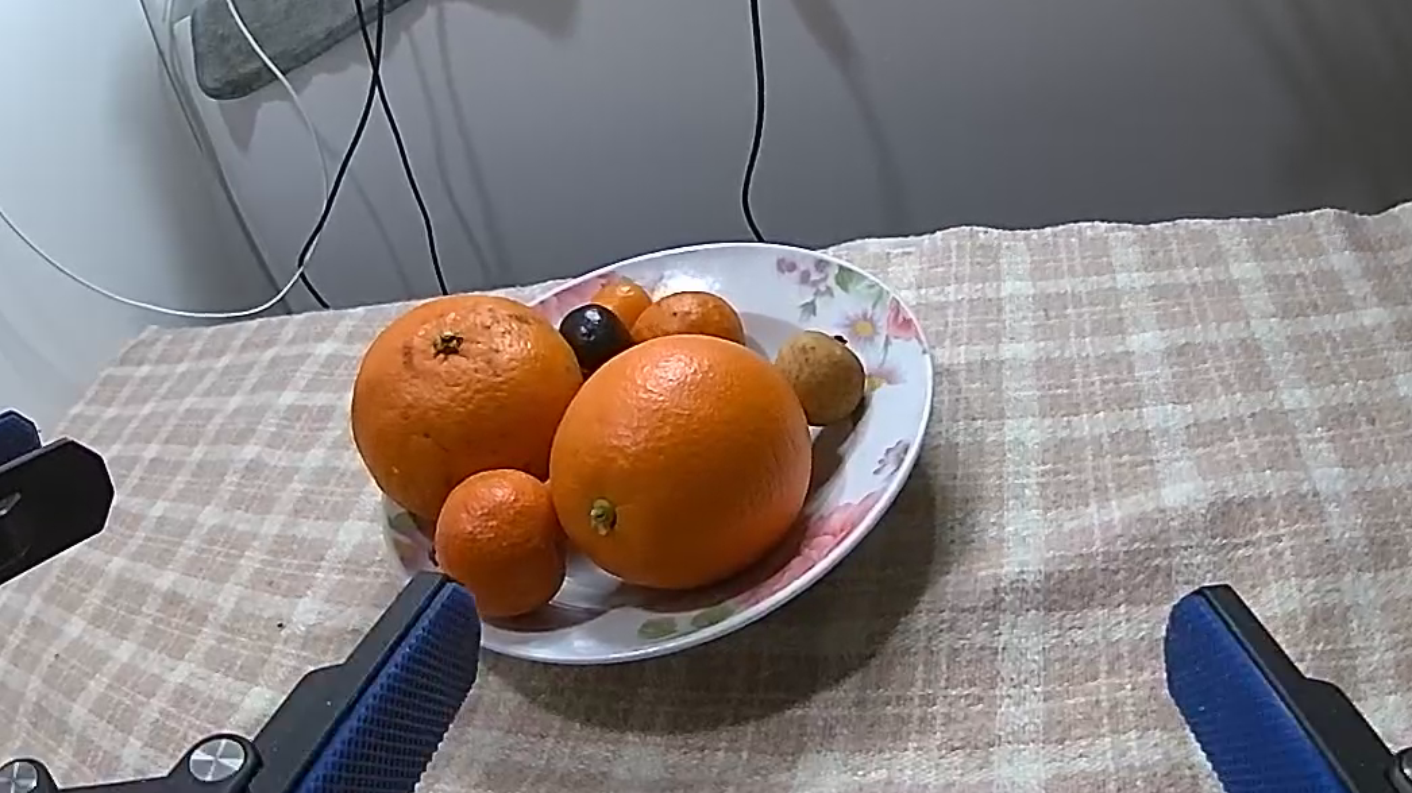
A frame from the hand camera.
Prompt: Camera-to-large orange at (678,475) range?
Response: 19.3 centimetres

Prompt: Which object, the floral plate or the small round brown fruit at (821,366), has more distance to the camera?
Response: The floral plate

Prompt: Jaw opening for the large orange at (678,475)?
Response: 6.8 centimetres

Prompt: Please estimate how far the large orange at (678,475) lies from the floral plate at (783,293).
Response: 12.6 centimetres

